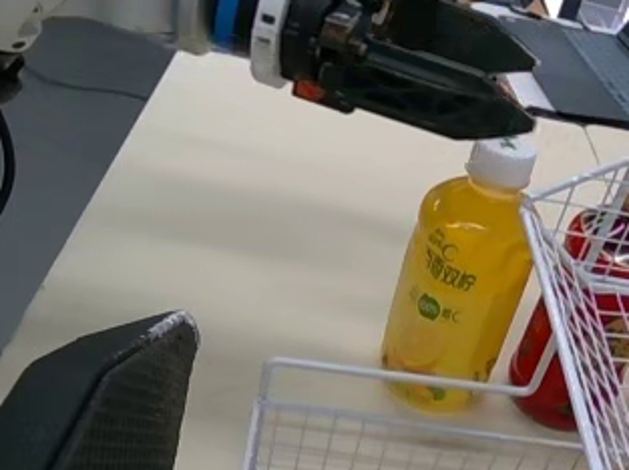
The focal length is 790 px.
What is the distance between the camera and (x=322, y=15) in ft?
1.03

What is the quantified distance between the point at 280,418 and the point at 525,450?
0.13 meters

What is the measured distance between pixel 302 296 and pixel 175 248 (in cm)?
8.5

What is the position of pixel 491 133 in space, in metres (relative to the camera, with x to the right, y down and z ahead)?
(0.072, -0.041, 0.317)

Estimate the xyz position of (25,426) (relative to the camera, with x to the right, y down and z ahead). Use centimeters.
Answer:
(-2.5, 1.7, 7.0)

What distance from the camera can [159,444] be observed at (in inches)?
3.50

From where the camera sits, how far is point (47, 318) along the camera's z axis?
0.43 m

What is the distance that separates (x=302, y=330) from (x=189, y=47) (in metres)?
0.18

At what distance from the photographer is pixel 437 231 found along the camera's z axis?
0.36 meters

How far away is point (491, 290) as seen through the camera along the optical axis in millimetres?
364

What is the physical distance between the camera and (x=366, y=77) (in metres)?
0.32

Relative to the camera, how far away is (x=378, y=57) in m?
0.31

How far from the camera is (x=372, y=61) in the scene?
31.2 centimetres

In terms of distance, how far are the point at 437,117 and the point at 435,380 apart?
0.353ft

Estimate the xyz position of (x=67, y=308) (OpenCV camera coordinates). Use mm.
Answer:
(-132, 40, 441)

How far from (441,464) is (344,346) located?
0.09 meters

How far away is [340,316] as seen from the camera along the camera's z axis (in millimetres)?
465
